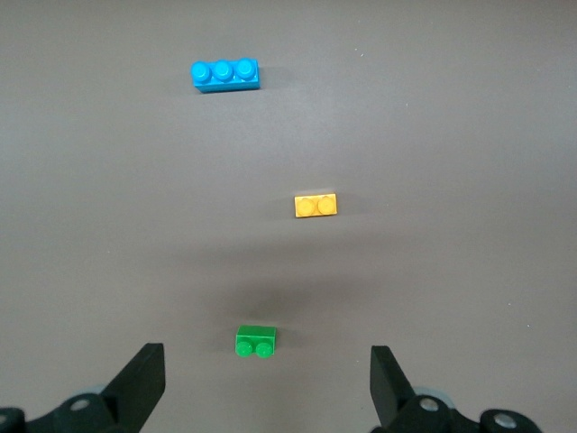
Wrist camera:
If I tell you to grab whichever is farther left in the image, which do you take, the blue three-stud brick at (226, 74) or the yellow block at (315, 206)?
The blue three-stud brick

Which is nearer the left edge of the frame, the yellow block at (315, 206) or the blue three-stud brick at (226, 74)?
The blue three-stud brick

